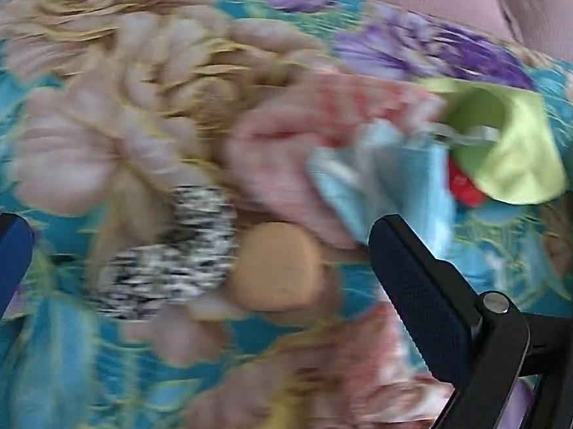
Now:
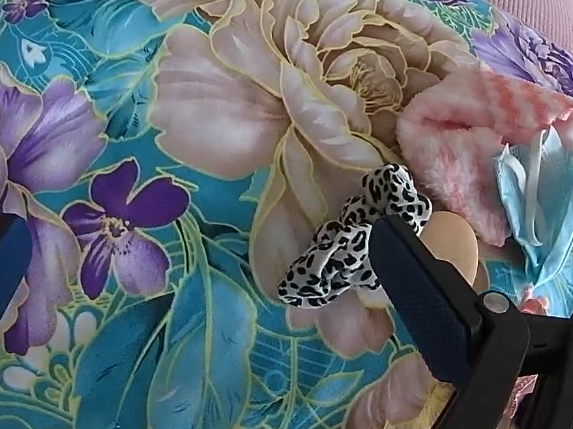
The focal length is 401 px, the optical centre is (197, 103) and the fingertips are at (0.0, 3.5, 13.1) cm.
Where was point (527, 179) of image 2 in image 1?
[360, 177]
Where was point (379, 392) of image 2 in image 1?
[220, 399]
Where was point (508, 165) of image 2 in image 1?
[326, 167]
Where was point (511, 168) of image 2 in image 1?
[331, 169]
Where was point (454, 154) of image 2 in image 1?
[274, 165]
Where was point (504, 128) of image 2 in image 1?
[326, 129]
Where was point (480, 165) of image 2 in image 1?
[304, 171]
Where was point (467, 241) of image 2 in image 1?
[299, 248]
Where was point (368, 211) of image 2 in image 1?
[173, 231]
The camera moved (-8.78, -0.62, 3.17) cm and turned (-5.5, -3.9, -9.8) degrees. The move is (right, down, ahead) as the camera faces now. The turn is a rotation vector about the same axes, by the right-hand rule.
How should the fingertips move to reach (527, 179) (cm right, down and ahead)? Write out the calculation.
Same point in image 1: (360, 177)
Lens distortion: too large to triangulate
Depth ~ 15.7 cm
Right of the camera ~ 17.6 cm
Down from the camera ~ 4.1 cm
Offset = (right, down, depth) - fingertips = (17.6, 4.1, 15.7) - (0.0, 3.5, 13.1) = (17.6, 0.6, 2.6) cm
Between the fingers? no
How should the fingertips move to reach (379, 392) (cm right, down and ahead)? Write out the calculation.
Same point in image 1: (220, 399)
Lens distortion: too large to triangulate
Depth ~ 13.8 cm
Right of the camera ~ 8.6 cm
Down from the camera ~ 13.6 cm
Offset = (right, down, depth) - fingertips = (8.6, 13.6, 13.8) - (0.0, 3.5, 13.1) = (8.6, 10.1, 0.7) cm
Between the fingers? no
